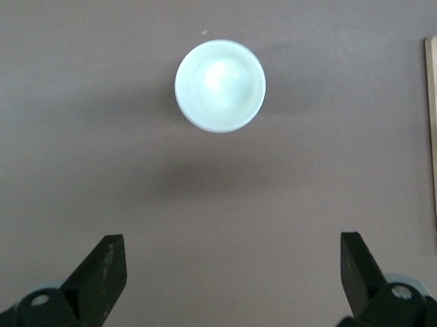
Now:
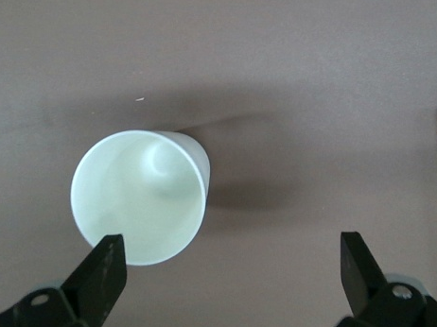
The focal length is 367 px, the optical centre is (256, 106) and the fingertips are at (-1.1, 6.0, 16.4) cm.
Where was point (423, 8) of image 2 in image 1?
out of view
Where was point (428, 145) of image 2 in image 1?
[414, 66]
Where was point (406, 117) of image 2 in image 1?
[398, 46]
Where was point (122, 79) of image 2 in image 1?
[190, 18]
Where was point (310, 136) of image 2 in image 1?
[329, 60]
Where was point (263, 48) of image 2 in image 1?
out of view
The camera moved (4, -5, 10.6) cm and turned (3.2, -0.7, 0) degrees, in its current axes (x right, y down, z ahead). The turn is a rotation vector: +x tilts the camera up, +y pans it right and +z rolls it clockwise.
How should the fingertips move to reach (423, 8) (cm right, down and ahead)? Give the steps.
In image 1: out of view, so can't triangulate
Estimated depth: about 27.5 cm
Right of the camera = (x - centre x) * depth / focal length = (423 - 256) * 27.5 / 367 = 12.5 cm
Down from the camera = (y - centre y) * depth / focal length = (8 - 106) * 27.5 / 367 = -7.3 cm
From the fingertips = (right, down, depth) - fingertips = (12.5, -7.3, 27.5) - (-1.1, 6.0, 16.4) = (13.6, -13.3, 11.1) cm
Is that point where the fingertips would close? no
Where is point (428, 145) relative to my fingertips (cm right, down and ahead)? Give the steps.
In image 1: (414, 66)
Lens distortion: small
Without the rotation = (414, 66) rotated by (-3.2, 0.7, 0) degrees = (419, 86)
Parallax in y = 86 - 145 = -59 px
Pixels from centre = 86 - 106 = -20 px
Depth = (focal length * move down - pixels from centre * move ahead) / parallax = (367 * (-5) - (-20) * 10.6) / (-59) = (-1835 - (-212)) / (-59) = -1623 / (-59) = 27.5 cm
Right of the camera = (x - centre x) * depth / focal length = (428 - 256) * 27.5 / 367 = 12.9 cm
Down from the camera = (y - centre y) * depth / focal length = (145 - 106) * 27.5 / 367 = 2.9 cm
From the fingertips = (right, down, depth) - fingertips = (12.9, 2.9, 27.5) - (-1.1, 6.0, 16.4) = (14.0, -3.1, 11.1) cm
Is that point where the fingertips would close? no
